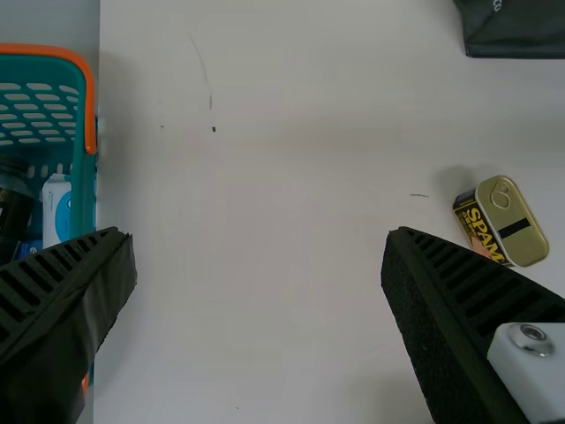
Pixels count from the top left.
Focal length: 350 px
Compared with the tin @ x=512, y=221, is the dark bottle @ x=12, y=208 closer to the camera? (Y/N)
N
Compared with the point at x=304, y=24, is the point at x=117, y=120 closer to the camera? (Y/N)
Y
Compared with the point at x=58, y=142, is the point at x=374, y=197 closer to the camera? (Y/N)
Y
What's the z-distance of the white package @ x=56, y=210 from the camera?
44.0 cm
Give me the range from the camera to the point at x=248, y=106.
41.8 cm
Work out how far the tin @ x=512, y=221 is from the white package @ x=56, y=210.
54.4 cm
